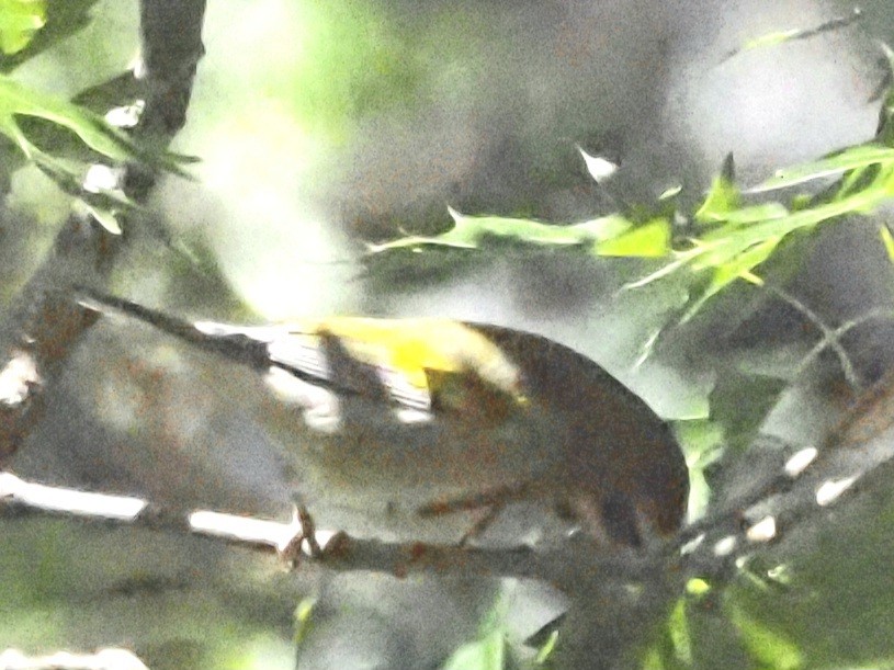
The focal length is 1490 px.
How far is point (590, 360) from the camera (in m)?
0.26
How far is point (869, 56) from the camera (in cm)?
25.1
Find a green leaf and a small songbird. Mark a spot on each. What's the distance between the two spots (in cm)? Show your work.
Green leaf: pixel (512, 233), depth ≈ 25.5 cm
Small songbird: pixel (451, 421), depth ≈ 26.8 cm
Offset across the image ≈ 3.5 cm
Depth offset = 26.8 - 25.5 = 1.3 cm
Total distance = √(offset across the image² + depth offset²) = √(3.5² + 1.3²) = 3.7 cm
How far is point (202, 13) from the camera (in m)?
0.25
